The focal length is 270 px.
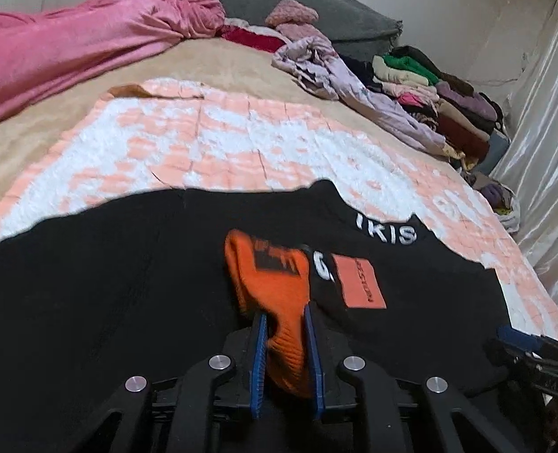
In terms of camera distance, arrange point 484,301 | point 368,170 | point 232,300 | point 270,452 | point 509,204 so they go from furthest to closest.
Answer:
point 509,204
point 368,170
point 484,301
point 232,300
point 270,452

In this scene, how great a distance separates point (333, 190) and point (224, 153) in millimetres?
127

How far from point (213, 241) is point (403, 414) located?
0.14 m

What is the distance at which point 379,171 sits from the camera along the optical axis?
419mm

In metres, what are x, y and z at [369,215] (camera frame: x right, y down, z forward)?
(0.104, -0.014, 0.305)

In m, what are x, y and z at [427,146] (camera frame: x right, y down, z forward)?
(0.472, -0.264, 0.759)

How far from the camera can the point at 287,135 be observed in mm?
392

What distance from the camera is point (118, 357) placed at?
95 millimetres

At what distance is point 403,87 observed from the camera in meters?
1.40

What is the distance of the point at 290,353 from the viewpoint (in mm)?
103

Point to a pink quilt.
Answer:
[44, 52]

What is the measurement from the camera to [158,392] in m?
0.07

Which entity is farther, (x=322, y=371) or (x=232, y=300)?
(x=232, y=300)

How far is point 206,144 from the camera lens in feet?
0.96

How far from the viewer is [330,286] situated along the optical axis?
0.563 ft

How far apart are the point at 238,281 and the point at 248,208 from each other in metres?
0.08

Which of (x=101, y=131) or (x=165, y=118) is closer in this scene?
(x=101, y=131)

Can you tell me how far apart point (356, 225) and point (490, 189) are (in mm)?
1593
